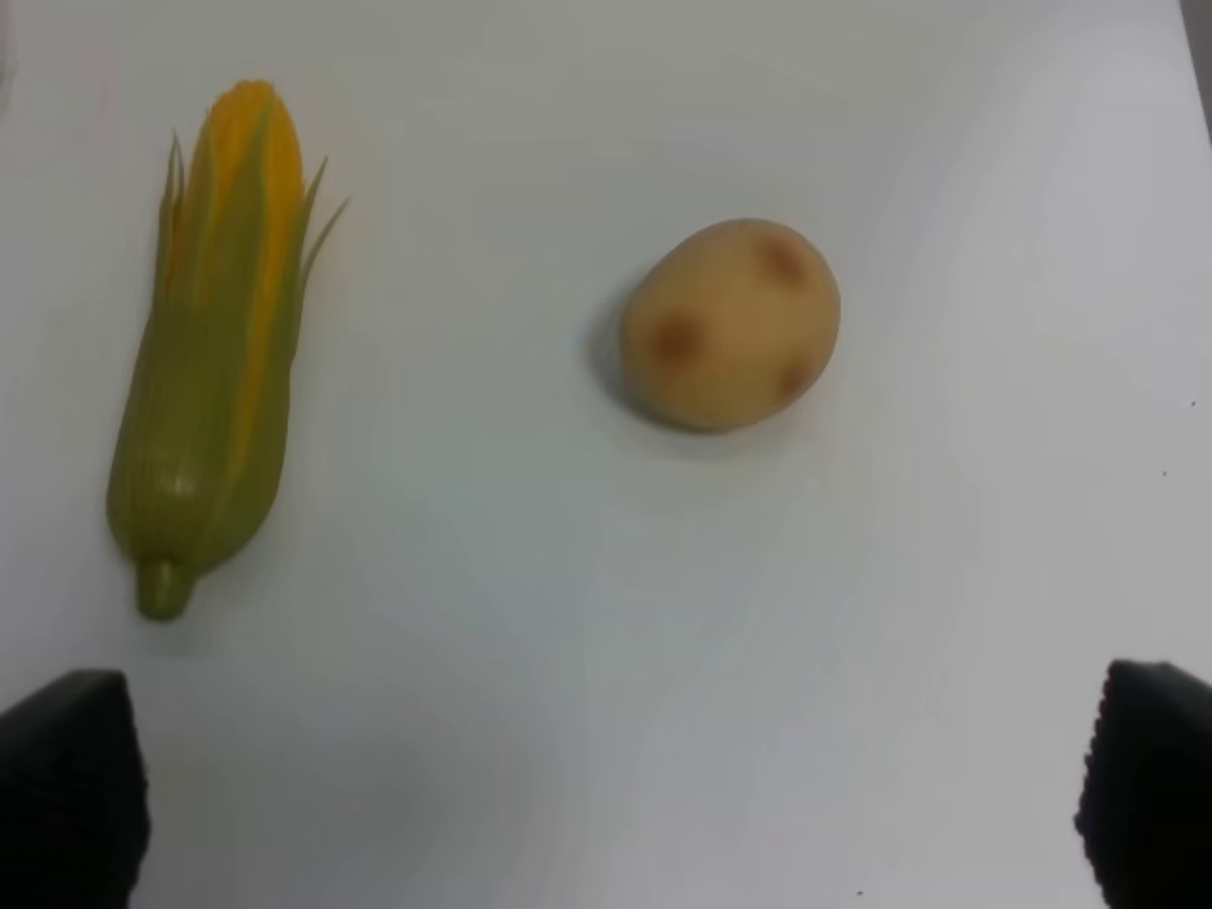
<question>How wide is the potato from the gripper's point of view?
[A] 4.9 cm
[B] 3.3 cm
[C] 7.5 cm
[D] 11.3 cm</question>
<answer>C</answer>
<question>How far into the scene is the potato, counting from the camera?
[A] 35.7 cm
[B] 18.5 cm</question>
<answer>A</answer>
